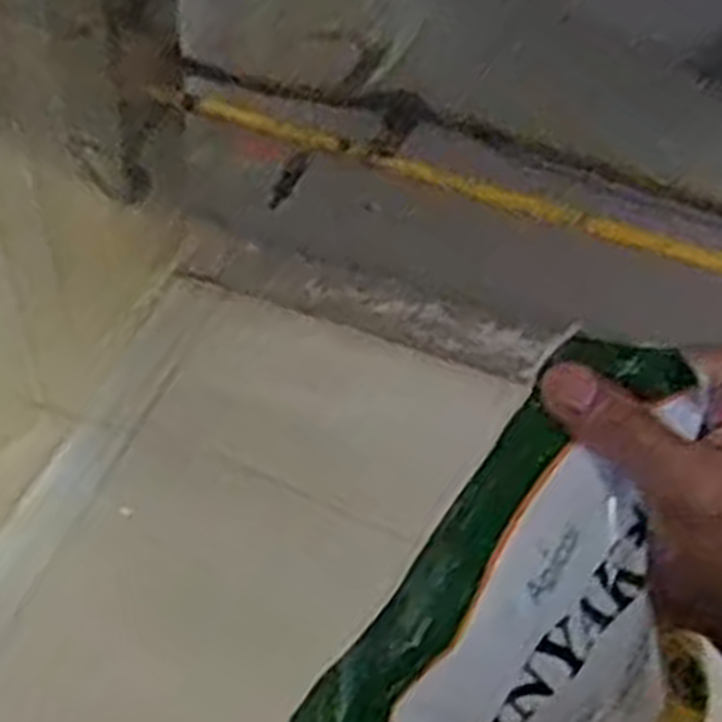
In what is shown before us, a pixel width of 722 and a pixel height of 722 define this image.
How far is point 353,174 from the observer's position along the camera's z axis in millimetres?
2006

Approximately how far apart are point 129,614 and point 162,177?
2.679 feet

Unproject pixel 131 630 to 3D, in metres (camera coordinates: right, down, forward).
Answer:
(-0.357, 0.419, 1.780)

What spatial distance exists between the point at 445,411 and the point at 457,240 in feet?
0.959

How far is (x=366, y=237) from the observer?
2091mm

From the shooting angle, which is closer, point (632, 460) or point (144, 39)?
point (632, 460)

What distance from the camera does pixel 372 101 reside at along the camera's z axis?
1.980 meters

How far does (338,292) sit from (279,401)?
1.153ft

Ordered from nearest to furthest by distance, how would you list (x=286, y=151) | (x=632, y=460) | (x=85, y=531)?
(x=632, y=460) < (x=85, y=531) < (x=286, y=151)

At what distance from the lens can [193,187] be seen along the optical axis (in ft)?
7.024

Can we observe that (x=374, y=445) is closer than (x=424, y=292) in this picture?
Yes

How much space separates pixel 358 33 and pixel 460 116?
8.08 inches

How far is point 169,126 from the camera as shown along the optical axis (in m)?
2.053

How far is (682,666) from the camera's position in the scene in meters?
0.455

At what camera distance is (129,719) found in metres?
1.706

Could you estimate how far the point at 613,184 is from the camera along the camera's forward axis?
184.4 centimetres

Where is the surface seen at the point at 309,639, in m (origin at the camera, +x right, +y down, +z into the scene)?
(-0.081, 0.437, 1.811)

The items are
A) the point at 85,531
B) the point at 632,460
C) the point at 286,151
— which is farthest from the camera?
the point at 286,151

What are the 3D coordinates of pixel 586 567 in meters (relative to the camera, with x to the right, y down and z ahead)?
(0.076, 0.070, 0.397)

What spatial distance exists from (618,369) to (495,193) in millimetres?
1531

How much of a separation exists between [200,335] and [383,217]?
392 mm

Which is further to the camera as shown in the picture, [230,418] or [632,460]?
[230,418]

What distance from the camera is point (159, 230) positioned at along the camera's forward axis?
2.143 metres
